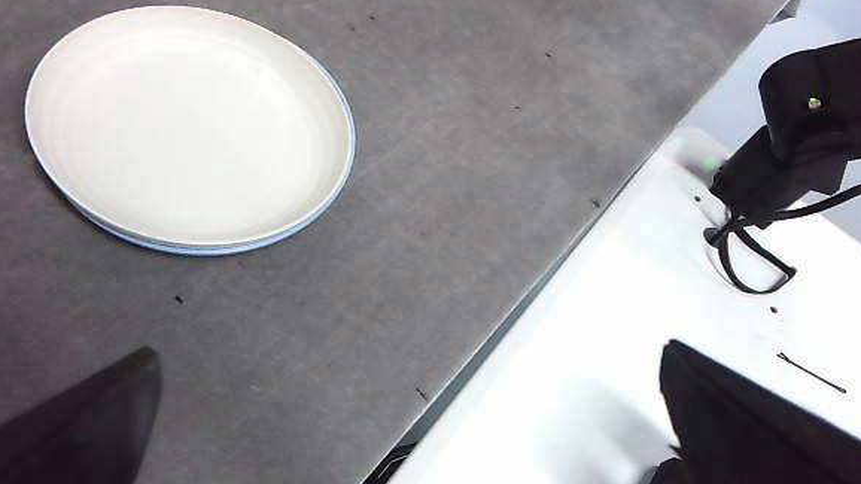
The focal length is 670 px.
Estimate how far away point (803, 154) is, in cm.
49.1
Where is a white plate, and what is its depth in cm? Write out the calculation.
Pixel: (186, 127)
Edges: (26, 131), (353, 131)
Span in pixels = 353 - 26 = 327 px
Physical span ≈ 21.1 cm
Depth = focal length * physical span / span in pixels = 670 * 21.1 / 327 = 43.2 cm
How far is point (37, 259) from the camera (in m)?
0.404
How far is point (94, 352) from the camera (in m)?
0.385
